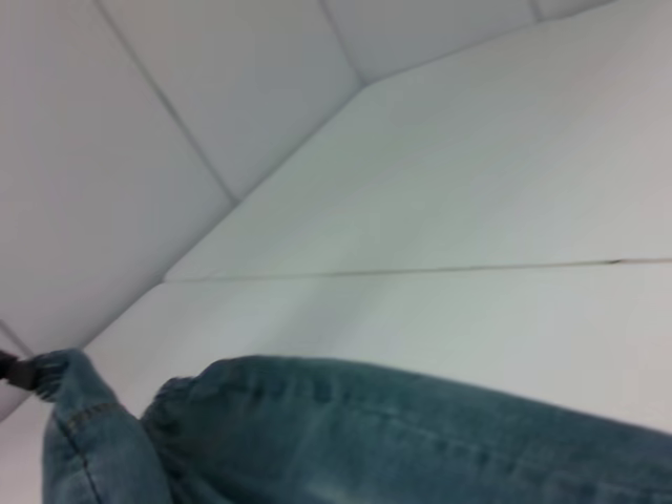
Measured from the camera, the point at (117,360) is 816 mm away.
Depth-wise, of the point at (92,194) and the point at (406,370), the nearer is the point at (406,370).
The point at (208,78) is at a depth of 1029 mm.
From the look of it, the point at (478,81) is 897 mm from the camera.
In this image, the depth of the point at (554,101) is roughly 703 mm.
The camera sees the point at (145,330) at a depth of 851 mm.
